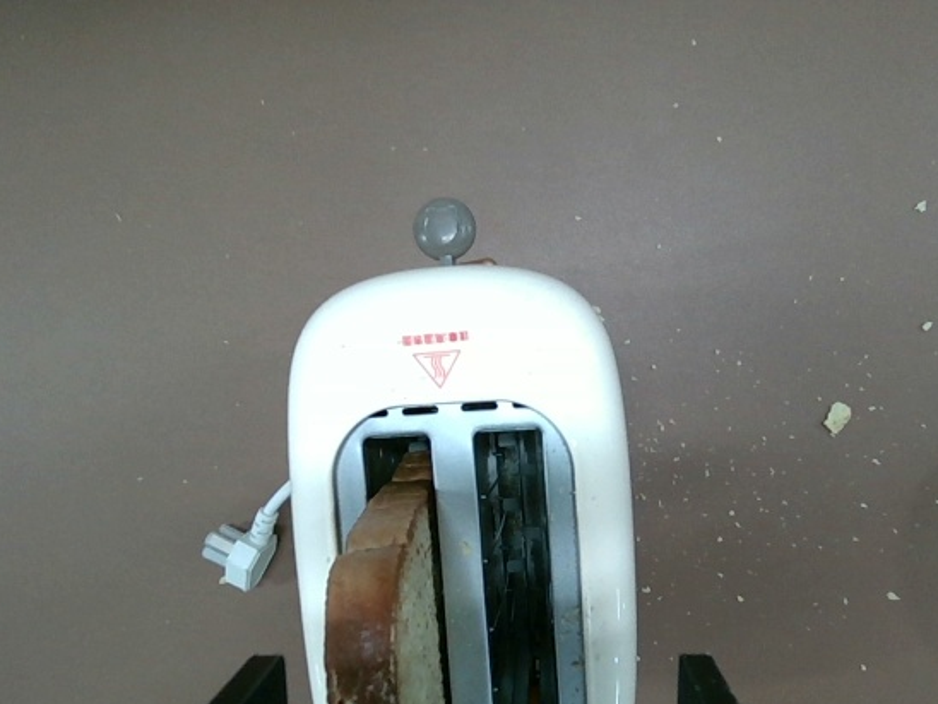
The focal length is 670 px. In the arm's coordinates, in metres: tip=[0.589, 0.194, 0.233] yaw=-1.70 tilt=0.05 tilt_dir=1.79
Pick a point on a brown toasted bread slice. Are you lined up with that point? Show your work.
Brown toasted bread slice: at (391, 648)
Going straight down, the gripper lands at: (512, 548)
Error right in the picture: about -0.027 m
Error up in the picture: about -0.001 m
Picture right, in the arm's axes = (cos(yaw), sin(yaw)) = (cos(-1.70), sin(-1.70)) = (-0.129, -0.992)
Picture up, in the arm's axes = (-sin(yaw), cos(yaw)) = (0.992, -0.129)
Move = error right * picture right + error up * picture up = -0.027 * (-0.129, -0.992) + (-0.001) * (0.992, -0.129) = (0.002, 0.027) m
New position = tip + move = (0.589, 0.194) + (0.002, 0.027) = (0.591, 0.221) m
Distance to move = sqrt(0.002^2 + 0.027^2) = 0.027 m
Lined up (within 0.02 m)? 0.027 >= 0.02, so no
